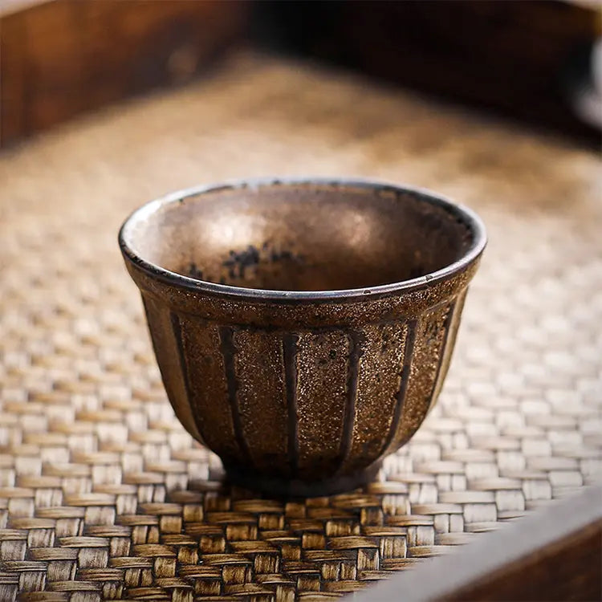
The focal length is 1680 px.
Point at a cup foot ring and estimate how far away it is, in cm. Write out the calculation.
Pixel: (298, 484)
Opposite edges: (229, 479), (373, 479)
Size in the image = 373 - 229 = 144 px
True size ≈ 3.0 cm
Depth = focal length * true size / size in the image = 1680 * 3.0 / 144 = 35.0 cm
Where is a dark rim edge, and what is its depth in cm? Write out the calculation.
Pixel: (305, 296)
Opposite edges: (119, 242), (485, 238)
Size in the image = sqrt((485 - 119)^2 + (242 - 238)^2) = 366 px
True size ≈ 7.0 cm
Depth = focal length * true size / size in the image = 1680 * 7.0 / 366 = 32.1 cm
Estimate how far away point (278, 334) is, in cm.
31.0
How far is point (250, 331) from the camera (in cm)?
31.1
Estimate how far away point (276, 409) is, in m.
0.32
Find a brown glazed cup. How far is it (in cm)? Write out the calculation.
Pixel: (303, 321)
Opposite edges: (148, 321), (460, 315)
Size in the image = sqrt((460 - 148)^2 + (321 - 315)^2) = 312 px
True size ≈ 6.1 cm
Depth = focal length * true size / size in the image = 1680 * 6.1 / 312 = 32.8 cm
